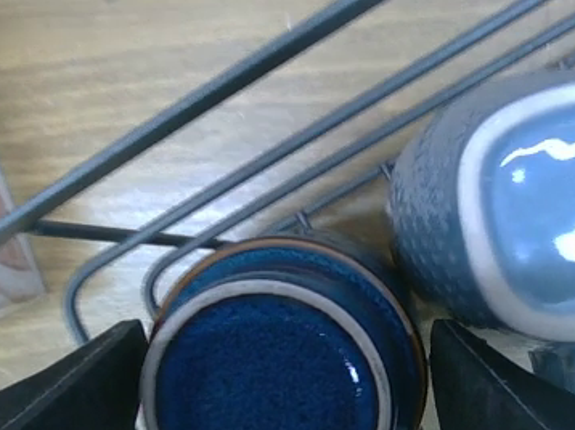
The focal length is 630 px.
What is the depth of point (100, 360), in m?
0.119
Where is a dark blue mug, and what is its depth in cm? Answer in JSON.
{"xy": [286, 374], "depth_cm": 12.3}
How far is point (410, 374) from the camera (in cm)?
12.9
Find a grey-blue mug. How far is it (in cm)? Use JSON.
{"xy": [561, 206], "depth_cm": 10.4}
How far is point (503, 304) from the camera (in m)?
0.107
